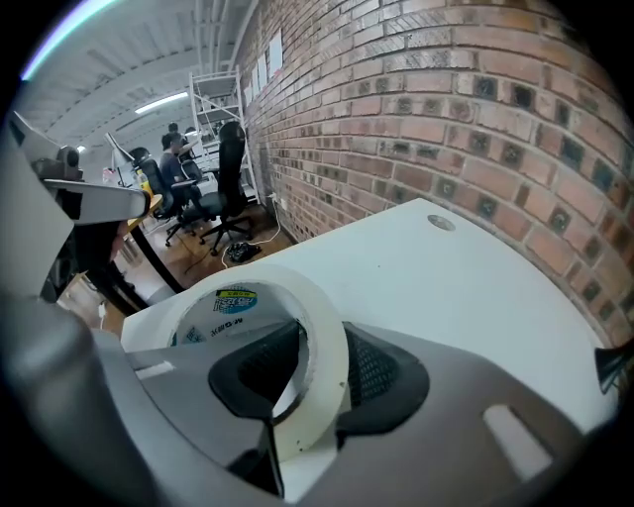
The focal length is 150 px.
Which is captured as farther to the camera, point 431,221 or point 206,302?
point 431,221

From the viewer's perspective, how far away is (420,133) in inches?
10.00

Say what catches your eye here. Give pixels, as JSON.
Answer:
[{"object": "roll", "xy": [322, 336]}]

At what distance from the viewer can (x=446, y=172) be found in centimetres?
24.9

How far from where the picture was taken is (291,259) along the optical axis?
0.171 m

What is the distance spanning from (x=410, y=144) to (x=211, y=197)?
1530 mm

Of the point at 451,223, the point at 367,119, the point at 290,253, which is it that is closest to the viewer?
the point at 290,253

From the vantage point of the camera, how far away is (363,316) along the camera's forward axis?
4.63 inches

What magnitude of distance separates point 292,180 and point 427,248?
0.927m

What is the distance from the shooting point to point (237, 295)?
4.16 inches

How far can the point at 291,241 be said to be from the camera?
1413 millimetres

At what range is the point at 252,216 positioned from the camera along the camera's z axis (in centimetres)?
186.9

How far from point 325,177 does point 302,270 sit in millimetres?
587

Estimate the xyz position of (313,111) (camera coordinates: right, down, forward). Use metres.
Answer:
(-0.025, -0.593, 0.502)

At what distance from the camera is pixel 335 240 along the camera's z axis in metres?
0.198

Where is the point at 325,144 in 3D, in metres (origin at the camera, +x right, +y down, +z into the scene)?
(0.025, -0.436, 0.539)

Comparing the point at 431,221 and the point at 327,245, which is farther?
the point at 431,221

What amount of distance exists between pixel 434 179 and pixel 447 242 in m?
0.190
